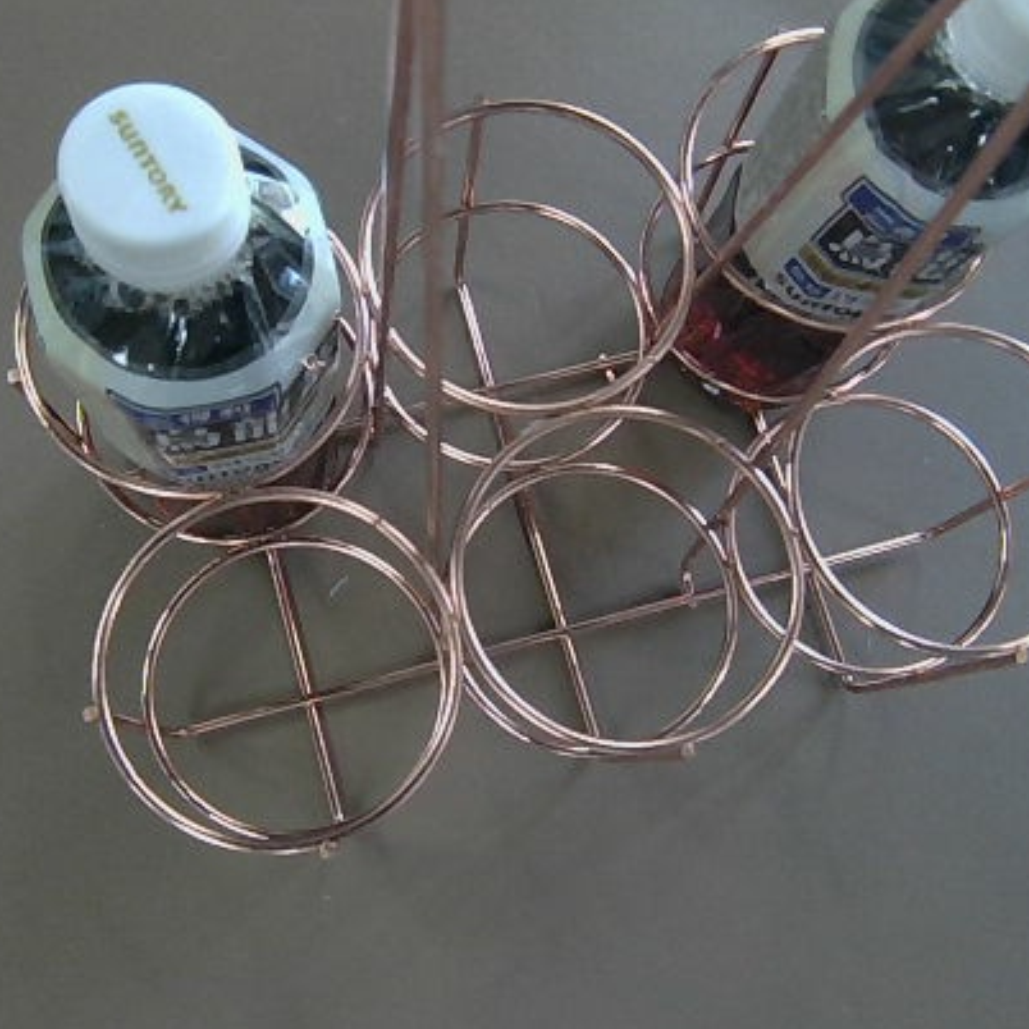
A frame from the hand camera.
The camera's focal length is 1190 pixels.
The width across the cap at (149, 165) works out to 1.1in.
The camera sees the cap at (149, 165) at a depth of 7.6in.
